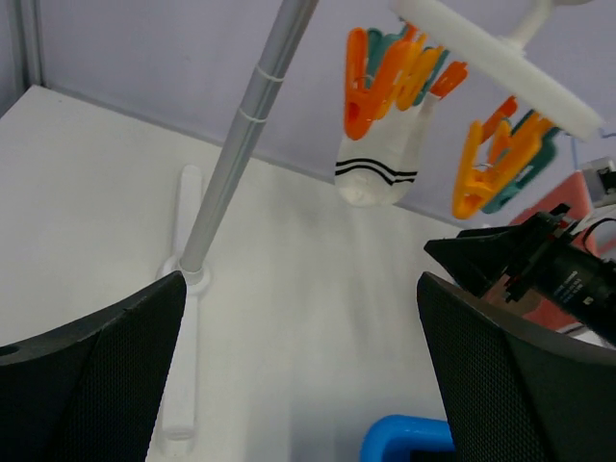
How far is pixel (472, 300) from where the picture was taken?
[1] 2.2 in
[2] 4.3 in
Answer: 2
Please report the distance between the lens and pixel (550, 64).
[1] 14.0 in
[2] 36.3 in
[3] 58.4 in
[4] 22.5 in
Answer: 4
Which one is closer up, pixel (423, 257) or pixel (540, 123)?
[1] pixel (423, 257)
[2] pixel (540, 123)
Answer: 2
